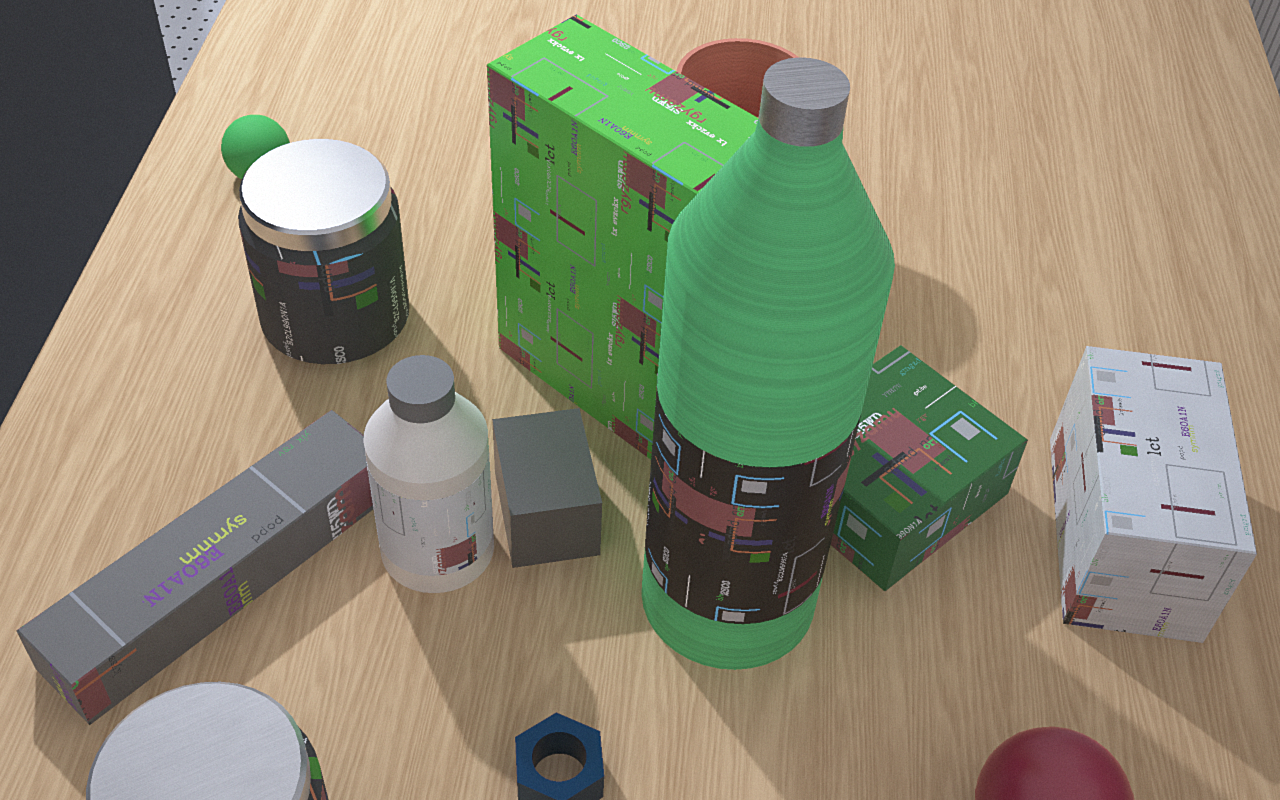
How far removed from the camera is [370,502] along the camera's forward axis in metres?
0.752

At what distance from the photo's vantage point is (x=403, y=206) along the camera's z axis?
92.0cm

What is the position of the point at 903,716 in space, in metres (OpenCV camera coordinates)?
(0.125, 0.151, 0.690)

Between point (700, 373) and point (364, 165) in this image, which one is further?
point (364, 165)

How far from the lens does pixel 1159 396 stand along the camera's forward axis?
28.80 inches

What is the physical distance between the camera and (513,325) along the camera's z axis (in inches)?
32.02

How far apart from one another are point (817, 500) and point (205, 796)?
270mm

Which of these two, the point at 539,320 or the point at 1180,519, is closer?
the point at 1180,519

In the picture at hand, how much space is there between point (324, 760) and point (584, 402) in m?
0.245

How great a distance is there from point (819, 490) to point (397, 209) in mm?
311

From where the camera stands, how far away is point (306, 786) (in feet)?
1.756

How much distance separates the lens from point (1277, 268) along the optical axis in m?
0.916

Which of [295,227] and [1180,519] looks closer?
[1180,519]

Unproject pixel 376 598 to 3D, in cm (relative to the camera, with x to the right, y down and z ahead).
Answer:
(-13.1, 9.9, 72.2)

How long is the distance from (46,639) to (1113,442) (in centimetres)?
51.1

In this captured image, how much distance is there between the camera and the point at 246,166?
2.961ft

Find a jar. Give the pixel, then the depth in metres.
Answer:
(324, 251), 0.763 metres

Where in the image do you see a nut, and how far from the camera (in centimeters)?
(559, 741), 66.1 centimeters

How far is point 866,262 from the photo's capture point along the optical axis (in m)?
0.535
